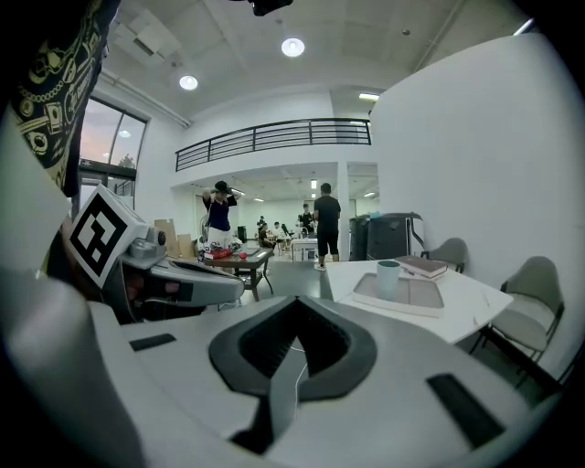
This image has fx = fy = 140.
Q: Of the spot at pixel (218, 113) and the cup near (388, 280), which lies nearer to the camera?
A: cup near (388, 280)
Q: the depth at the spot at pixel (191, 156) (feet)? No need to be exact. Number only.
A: 11
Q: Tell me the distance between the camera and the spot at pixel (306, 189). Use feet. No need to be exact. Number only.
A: 19
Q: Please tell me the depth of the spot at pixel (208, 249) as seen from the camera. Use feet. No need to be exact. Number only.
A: 4
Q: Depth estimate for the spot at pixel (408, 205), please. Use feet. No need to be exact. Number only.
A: 6
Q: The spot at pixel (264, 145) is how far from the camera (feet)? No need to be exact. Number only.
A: 11
